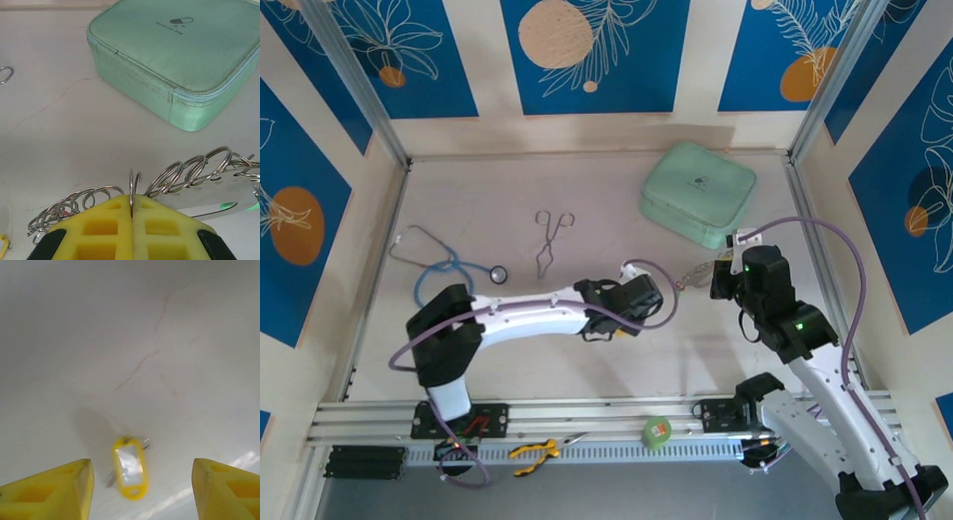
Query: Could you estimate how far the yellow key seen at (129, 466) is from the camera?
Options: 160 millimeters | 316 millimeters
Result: 160 millimeters
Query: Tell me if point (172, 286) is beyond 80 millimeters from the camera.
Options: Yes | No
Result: Yes
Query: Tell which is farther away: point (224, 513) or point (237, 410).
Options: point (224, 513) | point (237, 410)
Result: point (237, 410)
